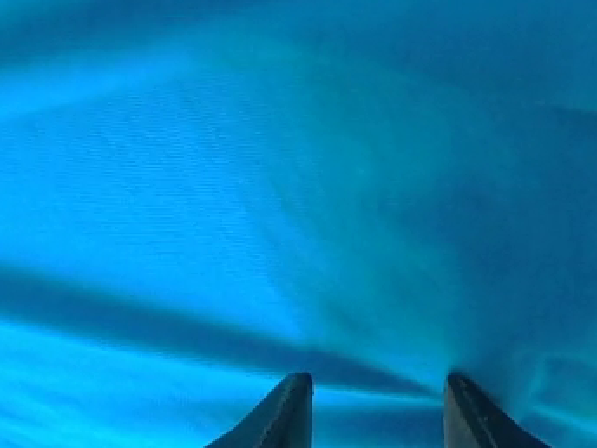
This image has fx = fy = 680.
[request] Of the point at [391, 68] and the point at [125, 256], which is a longer way from the camera? Return JSON.
[reply] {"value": "point at [125, 256]"}
[request] What distance is the point at [490, 99] from the camera at? Measure in cm. Return JSON.
[reply] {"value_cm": 12.0}
[request] Which has the lower depth value, the point at [91, 256] or the point at [273, 63]? Return JSON.
[reply] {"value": "point at [273, 63]"}
[request] Quick check: how far is the point at [561, 257] from the point at [125, 256]? Measure in cm. Return JSON.
[reply] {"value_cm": 10.8}
